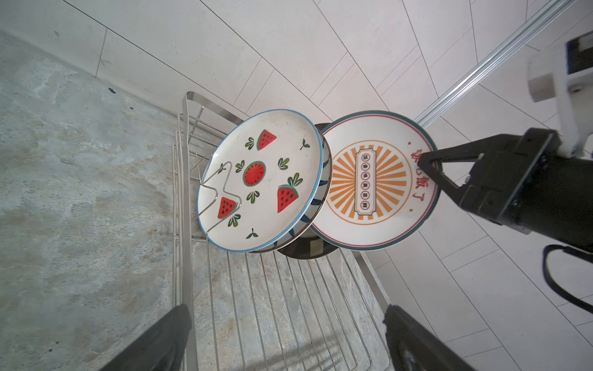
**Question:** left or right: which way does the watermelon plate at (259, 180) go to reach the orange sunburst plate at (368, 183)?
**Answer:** right

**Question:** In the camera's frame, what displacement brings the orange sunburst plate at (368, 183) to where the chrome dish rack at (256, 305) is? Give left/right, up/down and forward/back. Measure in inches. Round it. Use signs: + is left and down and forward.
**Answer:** [6, 6, 1]

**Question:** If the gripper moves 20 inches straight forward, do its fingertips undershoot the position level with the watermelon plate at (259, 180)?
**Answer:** no

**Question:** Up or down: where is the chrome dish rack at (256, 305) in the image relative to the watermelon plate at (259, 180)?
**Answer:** down

